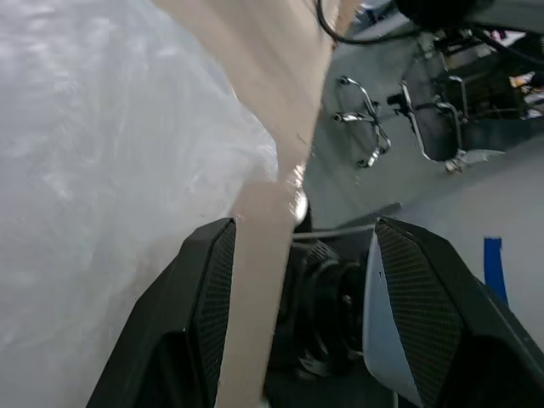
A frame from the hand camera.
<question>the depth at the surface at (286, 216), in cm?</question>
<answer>20.8 centimetres</answer>
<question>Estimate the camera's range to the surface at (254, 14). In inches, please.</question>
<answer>9.1 inches</answer>
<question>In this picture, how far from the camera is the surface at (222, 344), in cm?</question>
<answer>7.9 centimetres</answer>
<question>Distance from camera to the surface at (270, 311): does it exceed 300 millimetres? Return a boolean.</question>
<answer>false</answer>
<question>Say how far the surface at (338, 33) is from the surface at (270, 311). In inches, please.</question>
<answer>11.2 inches</answer>
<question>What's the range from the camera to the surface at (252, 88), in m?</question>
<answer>0.210 metres</answer>
